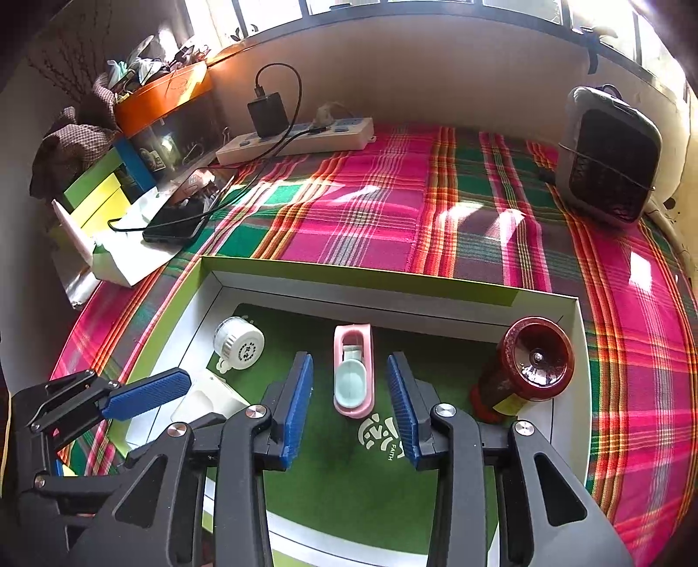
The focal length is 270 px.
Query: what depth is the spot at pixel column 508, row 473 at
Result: 56 mm
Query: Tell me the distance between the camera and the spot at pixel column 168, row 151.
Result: 392 mm
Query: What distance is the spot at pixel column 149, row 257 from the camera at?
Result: 227 mm
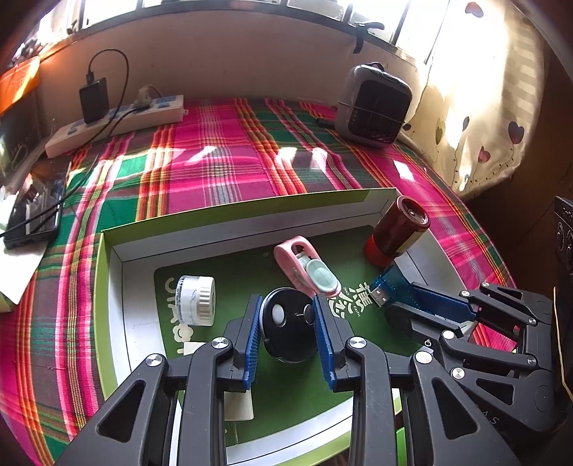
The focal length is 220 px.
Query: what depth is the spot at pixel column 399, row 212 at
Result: 133 mm
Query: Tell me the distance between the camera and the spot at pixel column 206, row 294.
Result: 103 mm
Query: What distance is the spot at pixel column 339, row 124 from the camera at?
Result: 309 mm
